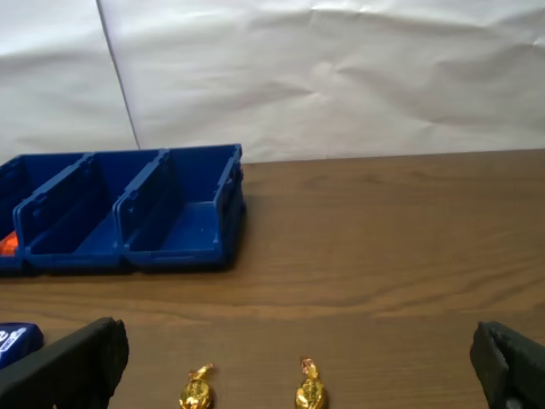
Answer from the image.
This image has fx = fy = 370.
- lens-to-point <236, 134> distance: 595 millimetres
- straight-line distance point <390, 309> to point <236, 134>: 377 millimetres
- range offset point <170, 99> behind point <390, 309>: 252 millimetres
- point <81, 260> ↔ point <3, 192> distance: 175 millimetres
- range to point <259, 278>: 375 millimetres
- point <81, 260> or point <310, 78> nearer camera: point <81, 260>
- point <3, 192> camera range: 471 millimetres
